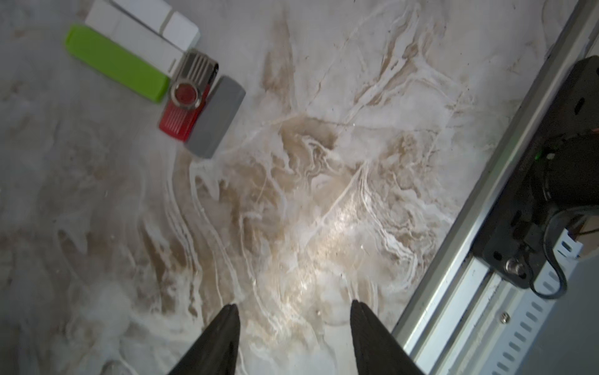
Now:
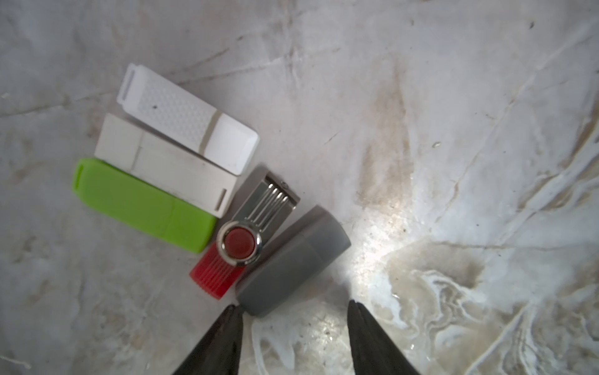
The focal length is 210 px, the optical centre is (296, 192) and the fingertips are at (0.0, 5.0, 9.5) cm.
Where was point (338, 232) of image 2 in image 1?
[241, 91]
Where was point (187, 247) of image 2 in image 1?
[148, 94]
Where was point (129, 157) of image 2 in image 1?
[110, 28]
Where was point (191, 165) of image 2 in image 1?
[153, 40]
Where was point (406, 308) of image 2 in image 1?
[292, 160]
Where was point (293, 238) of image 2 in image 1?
[215, 94]
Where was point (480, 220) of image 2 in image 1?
[334, 107]
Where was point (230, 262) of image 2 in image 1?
[179, 106]
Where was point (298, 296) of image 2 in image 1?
[222, 145]
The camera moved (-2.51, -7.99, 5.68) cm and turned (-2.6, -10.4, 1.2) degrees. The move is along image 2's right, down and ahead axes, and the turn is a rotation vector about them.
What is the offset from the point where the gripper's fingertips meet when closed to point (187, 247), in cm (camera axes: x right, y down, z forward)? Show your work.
Match in image 1: (148, 94)
Lens distortion: small
Corrected for the turn = (148, 94) rotated by (2.6, 10.4, -1.2) degrees = (195, 95)
Shift in y = 95 - 247 = -152 px
Pixels from centre = 95 - 192 = -97 px
Depth = (focal length * move down - pixels from centre * move ahead) / shift = (210 * (-7.99) - (-97) * 5.68) / (-152) = (-1677.9 - (-550.96)) / (-152) = -1126.94 / (-152) = 7.4 cm
Right of the camera ≈ -3.9 cm
Down from the camera ≈ 1.8 cm
From the fingertips = (right, down, depth) - fingertips = (-3.9, 1.8, 7.4) - (0.0, 5.0, 9.5) = (-3.9, -3.2, -2.1) cm
Would closing now pinch that exact spot? no
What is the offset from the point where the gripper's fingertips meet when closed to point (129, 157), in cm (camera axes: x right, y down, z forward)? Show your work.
Match in image 1: (110, 28)
Lens distortion: small, but non-square pixels can throw off triangulation
Depth by eye ≈ 7.6 cm
Right of the camera = (x - centre x) * depth / focal length = (129 - 296) * 7.6 / 210 = -6.0 cm
Down from the camera = (y - centre y) * depth / focal length = (157 - 192) * 7.6 / 210 = -1.3 cm
From the fingertips = (right, down, depth) - fingertips = (-6.0, -1.3, 7.6) - (0.0, 5.0, 9.5) = (-6.0, -6.3, -1.9) cm
Would closing now pinch that exact spot? no
